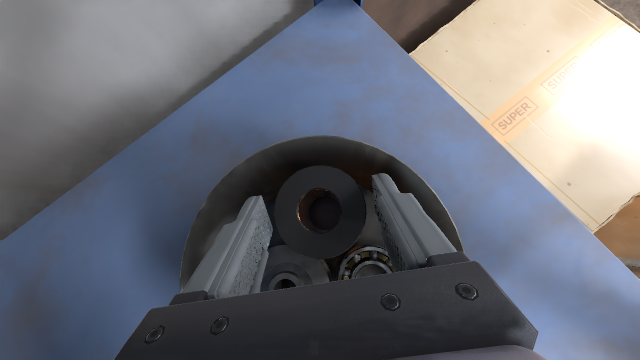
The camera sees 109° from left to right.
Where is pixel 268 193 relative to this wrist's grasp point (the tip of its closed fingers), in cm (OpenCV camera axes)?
(-4.4, -0.4, 4.3)

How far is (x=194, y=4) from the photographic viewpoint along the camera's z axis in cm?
20.1

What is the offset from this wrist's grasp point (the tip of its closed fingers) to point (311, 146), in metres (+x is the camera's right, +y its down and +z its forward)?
(-0.006, -0.039, 0.006)

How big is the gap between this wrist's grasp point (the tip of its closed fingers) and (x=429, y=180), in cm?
10.4

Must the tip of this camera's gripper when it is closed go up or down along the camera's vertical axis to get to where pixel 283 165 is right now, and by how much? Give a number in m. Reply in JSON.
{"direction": "up", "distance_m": 0.027}

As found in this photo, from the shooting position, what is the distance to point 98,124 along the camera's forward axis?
0.763 ft

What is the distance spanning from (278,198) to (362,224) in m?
0.056

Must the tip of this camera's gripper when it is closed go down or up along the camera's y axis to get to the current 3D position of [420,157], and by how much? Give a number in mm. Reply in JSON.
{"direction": "up", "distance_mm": 35}

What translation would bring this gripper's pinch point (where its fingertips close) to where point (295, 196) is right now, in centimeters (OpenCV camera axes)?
(-1.6, -0.5, -0.3)

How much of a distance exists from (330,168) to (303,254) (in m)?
0.057

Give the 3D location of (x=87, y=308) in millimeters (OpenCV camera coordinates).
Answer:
(-209, 116, 207)

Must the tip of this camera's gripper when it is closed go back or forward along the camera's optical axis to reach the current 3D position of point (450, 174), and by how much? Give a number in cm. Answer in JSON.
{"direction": "forward", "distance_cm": 4.2}

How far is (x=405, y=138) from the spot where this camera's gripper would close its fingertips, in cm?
10.6

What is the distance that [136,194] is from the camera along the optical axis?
0.222m

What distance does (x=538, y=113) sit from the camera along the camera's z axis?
15.56 inches

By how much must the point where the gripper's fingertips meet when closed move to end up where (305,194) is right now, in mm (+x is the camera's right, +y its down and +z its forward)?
(-9, -6, 0)

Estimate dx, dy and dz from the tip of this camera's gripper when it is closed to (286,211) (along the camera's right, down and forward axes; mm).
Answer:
(-21, 5, -4)

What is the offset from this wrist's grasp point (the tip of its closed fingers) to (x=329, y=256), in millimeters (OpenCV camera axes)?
(6, 31, -11)

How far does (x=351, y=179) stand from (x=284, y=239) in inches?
2.26

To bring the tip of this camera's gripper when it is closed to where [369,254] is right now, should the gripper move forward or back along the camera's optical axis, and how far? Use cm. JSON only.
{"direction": "forward", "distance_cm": 2.5}
